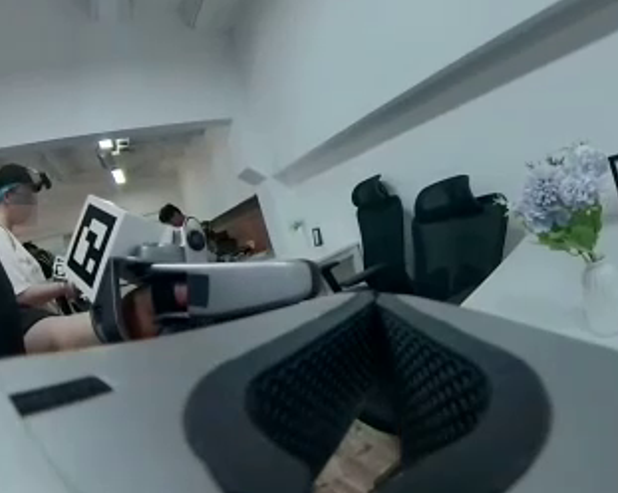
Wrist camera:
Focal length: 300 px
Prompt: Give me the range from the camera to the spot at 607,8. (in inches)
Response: 18.4

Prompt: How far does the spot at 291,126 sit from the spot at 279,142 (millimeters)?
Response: 261

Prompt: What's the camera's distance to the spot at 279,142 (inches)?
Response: 94.0

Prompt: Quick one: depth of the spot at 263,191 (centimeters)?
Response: 290.7

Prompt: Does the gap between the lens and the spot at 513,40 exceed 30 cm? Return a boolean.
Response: true

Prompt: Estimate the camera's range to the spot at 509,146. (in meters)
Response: 1.012

